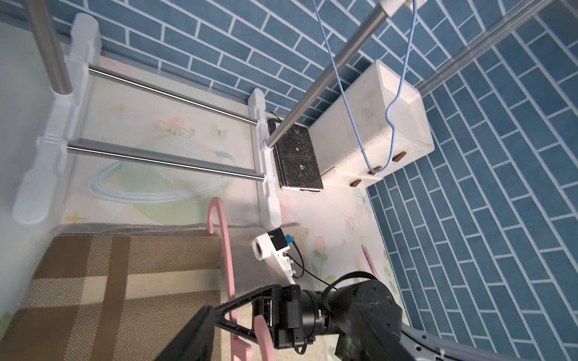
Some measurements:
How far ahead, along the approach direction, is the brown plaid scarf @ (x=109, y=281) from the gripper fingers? The brown plaid scarf @ (x=109, y=281): 13.9cm.
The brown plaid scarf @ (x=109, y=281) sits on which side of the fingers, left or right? It's left for the brown plaid scarf @ (x=109, y=281).
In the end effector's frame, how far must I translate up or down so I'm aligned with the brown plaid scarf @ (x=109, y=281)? Move the gripper 14.3cm down.
